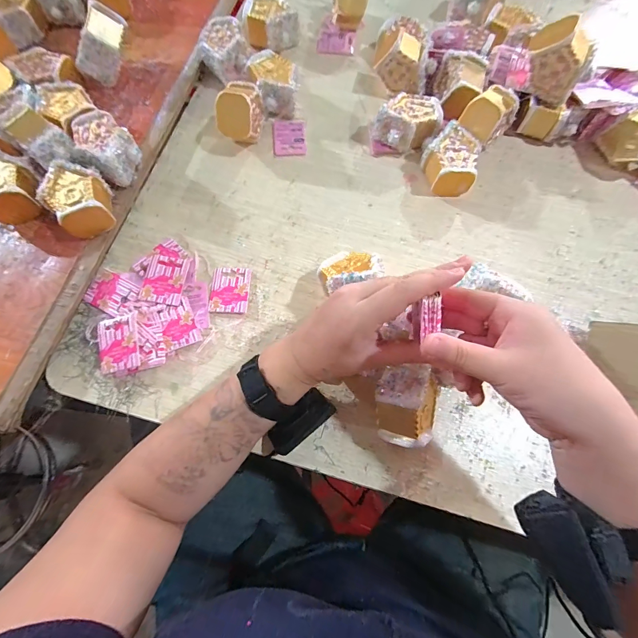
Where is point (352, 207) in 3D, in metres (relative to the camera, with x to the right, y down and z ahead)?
(0.045, -0.150, 0.461)

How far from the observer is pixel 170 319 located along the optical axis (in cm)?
39.0

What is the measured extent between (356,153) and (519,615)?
2.004ft

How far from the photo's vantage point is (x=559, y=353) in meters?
0.214

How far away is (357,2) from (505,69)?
24.6 cm

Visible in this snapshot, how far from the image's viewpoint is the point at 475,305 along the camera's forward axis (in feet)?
0.868

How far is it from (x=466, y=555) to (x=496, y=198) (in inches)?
18.39

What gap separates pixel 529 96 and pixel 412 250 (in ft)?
0.899

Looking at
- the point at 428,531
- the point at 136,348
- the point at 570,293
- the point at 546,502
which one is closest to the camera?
the point at 546,502

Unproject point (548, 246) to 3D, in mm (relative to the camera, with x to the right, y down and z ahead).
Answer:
(294, -92, 444)

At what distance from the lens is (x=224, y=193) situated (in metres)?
0.457

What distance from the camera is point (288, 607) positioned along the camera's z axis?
0.222m

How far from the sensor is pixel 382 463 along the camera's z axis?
0.352m

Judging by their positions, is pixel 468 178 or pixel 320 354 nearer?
pixel 320 354

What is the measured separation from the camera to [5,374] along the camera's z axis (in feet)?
1.140

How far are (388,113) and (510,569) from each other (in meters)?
0.591

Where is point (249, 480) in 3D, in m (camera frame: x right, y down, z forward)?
(-0.096, 0.222, 0.462)

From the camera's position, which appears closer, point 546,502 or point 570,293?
point 546,502

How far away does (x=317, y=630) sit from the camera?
20.7 cm

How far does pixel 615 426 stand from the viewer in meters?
0.205

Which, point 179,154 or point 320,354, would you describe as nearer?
point 320,354

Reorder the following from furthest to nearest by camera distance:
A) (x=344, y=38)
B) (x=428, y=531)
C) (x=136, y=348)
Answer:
(x=344, y=38), (x=428, y=531), (x=136, y=348)

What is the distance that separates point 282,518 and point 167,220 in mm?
427
